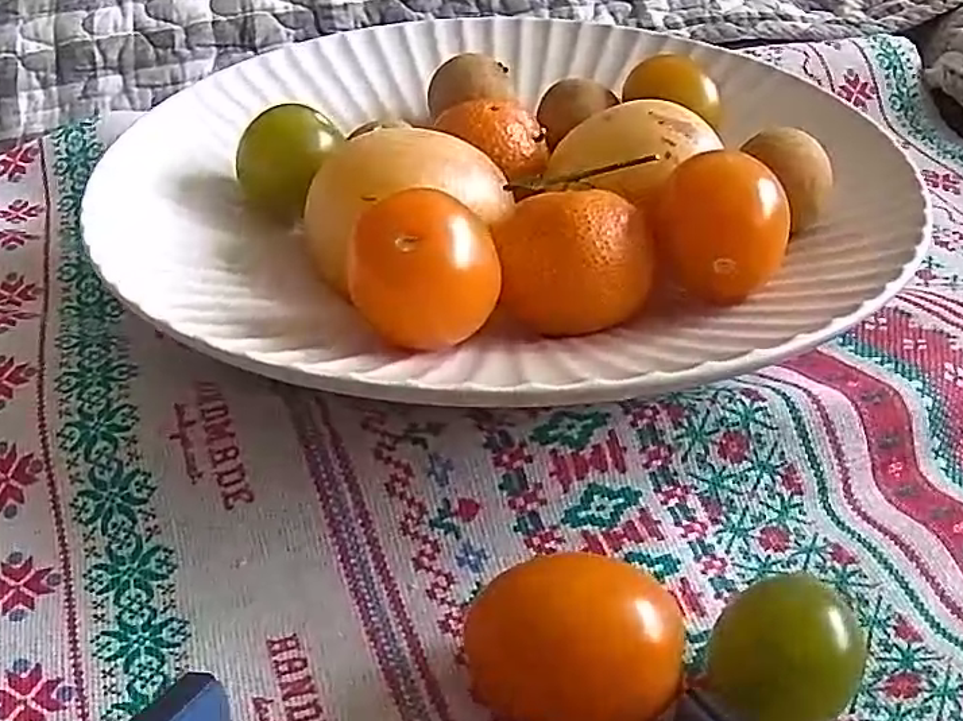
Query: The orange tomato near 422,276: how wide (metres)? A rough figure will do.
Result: The span of the orange tomato near 422,276 from edge to edge is 0.03 m.
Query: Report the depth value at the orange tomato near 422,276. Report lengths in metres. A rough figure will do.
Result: The orange tomato near 422,276 sits 0.19 m from the camera.
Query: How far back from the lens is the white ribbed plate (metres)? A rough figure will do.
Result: The white ribbed plate sits 0.23 m from the camera.
